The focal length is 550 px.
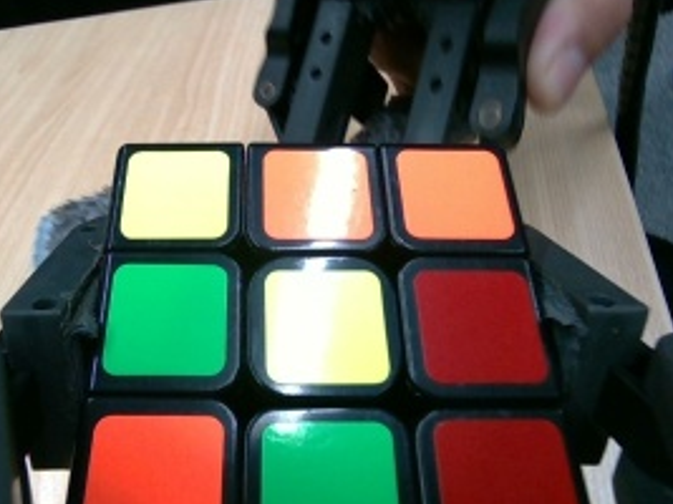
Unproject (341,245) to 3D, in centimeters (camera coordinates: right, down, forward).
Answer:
(0.0, -0.1, 8.3)

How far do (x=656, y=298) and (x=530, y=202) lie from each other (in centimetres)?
6.6

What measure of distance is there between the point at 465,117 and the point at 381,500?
10.6 centimetres

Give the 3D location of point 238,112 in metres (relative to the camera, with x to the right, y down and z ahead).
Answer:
(-0.063, -0.090, 0.346)

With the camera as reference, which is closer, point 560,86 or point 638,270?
point 560,86

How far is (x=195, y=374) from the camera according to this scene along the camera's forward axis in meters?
0.071

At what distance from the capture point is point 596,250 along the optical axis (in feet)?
0.814

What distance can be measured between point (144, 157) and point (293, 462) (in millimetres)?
53

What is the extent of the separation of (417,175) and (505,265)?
0.020 m

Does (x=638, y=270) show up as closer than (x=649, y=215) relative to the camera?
Yes

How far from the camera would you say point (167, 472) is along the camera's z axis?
6.4 centimetres

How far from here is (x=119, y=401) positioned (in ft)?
0.223

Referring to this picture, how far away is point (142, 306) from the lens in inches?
2.94

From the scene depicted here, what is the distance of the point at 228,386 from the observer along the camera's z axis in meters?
0.071

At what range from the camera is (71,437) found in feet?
0.234

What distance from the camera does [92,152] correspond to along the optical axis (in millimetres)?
339

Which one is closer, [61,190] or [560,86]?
[560,86]
